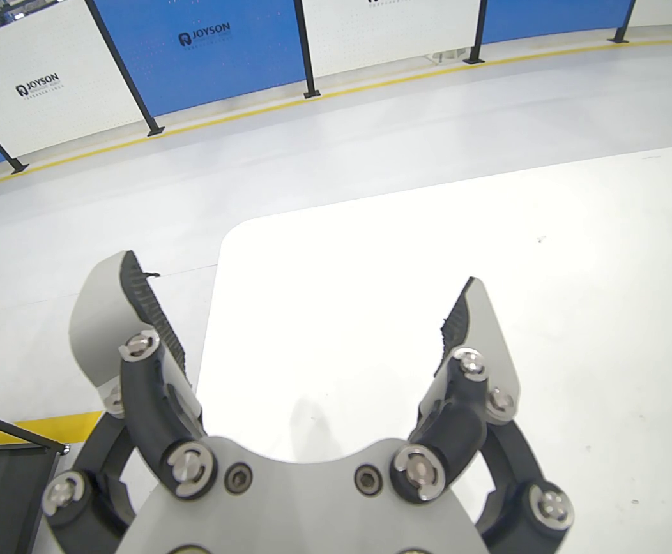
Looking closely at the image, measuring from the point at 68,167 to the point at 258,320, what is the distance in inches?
122.25

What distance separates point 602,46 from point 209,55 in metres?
3.365

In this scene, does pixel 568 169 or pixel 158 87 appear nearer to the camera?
pixel 568 169

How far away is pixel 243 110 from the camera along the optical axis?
2.567 meters

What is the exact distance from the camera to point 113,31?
192.4cm

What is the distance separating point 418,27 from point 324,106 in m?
0.966

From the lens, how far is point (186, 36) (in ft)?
6.773

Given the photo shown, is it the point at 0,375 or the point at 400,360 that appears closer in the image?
the point at 400,360

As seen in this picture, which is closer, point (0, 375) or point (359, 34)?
point (0, 375)

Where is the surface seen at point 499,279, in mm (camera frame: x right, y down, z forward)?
(168, 2, 331)

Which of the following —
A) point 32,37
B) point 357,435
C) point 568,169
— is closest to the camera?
point 357,435

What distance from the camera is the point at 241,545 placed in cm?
5.0

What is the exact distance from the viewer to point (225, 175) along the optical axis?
1.918m

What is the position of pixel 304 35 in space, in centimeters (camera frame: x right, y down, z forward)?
(-23.5, -186.8, 223.3)

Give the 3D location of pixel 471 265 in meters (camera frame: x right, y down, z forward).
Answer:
(0.146, -0.013, 0.346)

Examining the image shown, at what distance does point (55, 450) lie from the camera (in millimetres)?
923

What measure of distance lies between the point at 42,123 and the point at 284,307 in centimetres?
332.5

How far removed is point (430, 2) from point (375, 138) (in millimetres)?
1311

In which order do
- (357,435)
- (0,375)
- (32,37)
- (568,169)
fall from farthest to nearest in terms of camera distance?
1. (32,37)
2. (0,375)
3. (568,169)
4. (357,435)

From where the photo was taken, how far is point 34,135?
221.5cm

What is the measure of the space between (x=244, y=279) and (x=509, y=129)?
2.059m

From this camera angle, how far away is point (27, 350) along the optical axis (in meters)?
1.208

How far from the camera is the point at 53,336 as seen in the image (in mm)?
1240
